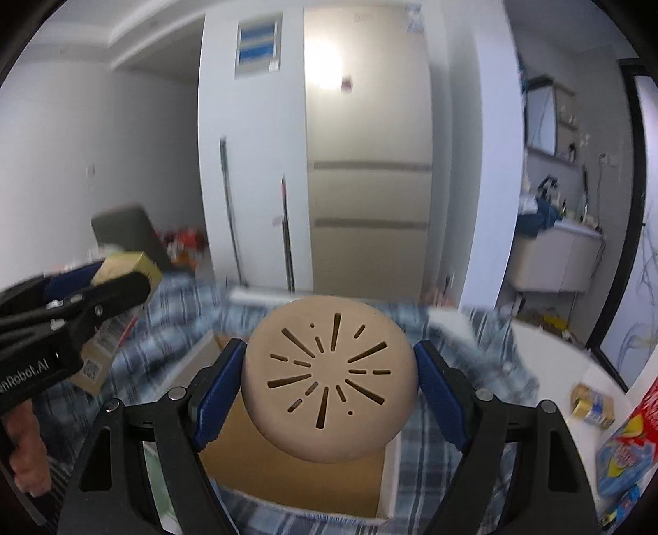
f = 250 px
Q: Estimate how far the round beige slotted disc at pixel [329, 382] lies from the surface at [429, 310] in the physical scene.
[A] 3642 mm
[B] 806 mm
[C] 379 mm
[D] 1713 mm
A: C
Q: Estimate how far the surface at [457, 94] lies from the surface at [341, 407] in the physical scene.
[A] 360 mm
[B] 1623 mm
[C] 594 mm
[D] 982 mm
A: B
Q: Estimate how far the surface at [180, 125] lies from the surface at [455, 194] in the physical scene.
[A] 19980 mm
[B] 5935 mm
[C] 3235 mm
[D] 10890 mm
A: C
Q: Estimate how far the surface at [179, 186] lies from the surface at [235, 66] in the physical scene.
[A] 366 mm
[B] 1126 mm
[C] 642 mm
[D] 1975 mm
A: D
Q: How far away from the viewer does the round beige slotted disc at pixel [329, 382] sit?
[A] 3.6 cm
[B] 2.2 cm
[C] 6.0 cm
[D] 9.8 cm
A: D
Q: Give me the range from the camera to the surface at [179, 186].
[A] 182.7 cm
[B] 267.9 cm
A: B
